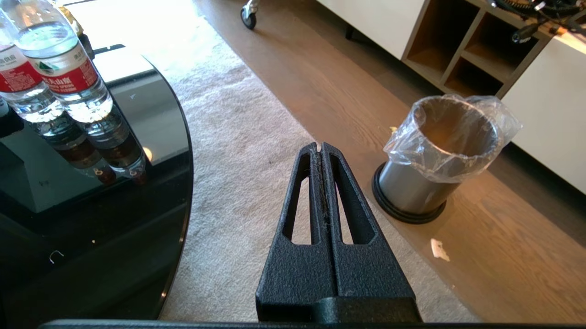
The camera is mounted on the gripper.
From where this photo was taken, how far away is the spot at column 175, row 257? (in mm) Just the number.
348
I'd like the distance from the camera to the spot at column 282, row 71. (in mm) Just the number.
1272
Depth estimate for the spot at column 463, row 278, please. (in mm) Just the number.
798
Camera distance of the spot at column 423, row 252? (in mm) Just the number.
834
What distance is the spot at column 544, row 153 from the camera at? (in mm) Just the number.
880
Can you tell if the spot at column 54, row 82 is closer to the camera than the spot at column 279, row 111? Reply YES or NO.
YES
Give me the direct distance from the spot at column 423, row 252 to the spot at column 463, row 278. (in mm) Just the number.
117
